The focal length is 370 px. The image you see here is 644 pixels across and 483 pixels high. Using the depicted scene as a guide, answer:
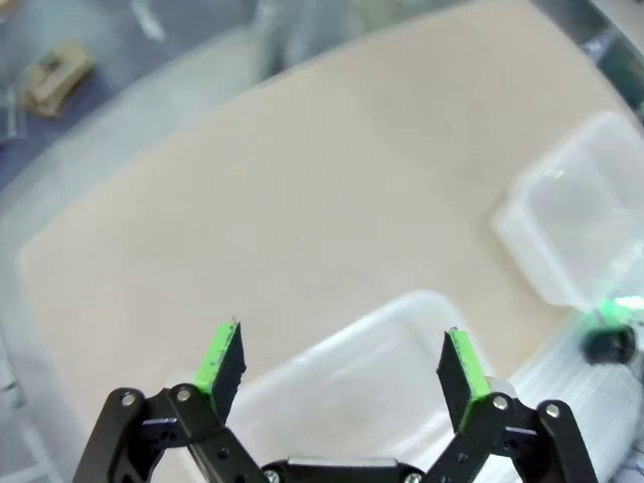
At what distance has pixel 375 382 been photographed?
1.461 ft

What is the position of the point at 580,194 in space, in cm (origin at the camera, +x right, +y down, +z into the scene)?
(44.9, -9.1, 51.9)

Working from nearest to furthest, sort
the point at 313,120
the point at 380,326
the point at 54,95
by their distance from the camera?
the point at 380,326
the point at 313,120
the point at 54,95

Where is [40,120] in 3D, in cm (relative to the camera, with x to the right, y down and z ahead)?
(-158.5, -71.3, 152.6)

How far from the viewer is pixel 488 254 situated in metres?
0.491

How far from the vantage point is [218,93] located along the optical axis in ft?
4.985

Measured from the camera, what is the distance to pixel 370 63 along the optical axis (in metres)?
0.571

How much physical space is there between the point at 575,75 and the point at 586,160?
21.9 cm

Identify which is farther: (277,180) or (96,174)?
(96,174)

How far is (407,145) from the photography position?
1.740ft

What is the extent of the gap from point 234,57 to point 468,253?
155.5 cm

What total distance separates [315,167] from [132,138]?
134.7 cm

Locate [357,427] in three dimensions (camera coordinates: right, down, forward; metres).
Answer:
(0.046, 0.232, 0.430)

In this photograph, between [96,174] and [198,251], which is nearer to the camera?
[198,251]

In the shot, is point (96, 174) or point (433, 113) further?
point (96, 174)

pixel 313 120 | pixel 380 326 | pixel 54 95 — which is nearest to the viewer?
pixel 380 326

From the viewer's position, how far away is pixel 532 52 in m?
0.593

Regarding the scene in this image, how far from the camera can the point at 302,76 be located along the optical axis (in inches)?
22.19

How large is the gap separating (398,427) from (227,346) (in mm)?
394

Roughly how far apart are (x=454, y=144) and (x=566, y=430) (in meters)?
0.524

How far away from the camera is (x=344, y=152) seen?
1.726 ft

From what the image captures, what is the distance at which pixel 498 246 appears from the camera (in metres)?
0.495

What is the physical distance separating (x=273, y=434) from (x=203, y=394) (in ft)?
1.264
